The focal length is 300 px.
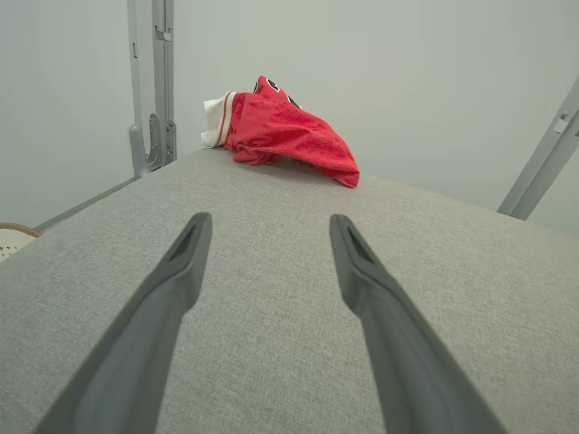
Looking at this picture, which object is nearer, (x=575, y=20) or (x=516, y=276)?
(x=516, y=276)

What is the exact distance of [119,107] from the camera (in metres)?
0.727

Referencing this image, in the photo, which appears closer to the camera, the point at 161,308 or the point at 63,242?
the point at 161,308

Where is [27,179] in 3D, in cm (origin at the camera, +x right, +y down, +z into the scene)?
(-55.5, -7.8, 55.4)

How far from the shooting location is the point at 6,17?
16.60 inches

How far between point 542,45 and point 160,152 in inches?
40.01

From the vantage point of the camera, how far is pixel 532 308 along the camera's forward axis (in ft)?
0.965

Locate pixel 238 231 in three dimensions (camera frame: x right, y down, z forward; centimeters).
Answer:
(-5.4, 1.5, 30.8)

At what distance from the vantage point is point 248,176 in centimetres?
41.9

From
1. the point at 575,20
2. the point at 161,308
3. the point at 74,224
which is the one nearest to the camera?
the point at 161,308

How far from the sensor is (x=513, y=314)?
28.2 cm

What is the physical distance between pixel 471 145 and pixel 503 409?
25.63 inches

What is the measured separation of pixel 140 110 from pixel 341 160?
0.667 meters

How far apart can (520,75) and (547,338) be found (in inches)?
23.51

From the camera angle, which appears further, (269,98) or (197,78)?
(197,78)

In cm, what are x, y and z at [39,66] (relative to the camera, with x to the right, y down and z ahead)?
(-48.9, -29.7, 50.3)

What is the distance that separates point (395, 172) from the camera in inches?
31.55

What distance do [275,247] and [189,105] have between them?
2.507 ft

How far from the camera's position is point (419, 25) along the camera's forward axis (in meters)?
0.637

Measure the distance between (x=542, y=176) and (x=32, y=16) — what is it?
111.4 cm

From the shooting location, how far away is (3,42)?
1.417 feet

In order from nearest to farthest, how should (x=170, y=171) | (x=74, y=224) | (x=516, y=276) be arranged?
(x=74, y=224), (x=516, y=276), (x=170, y=171)

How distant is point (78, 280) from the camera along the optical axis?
0.229 m
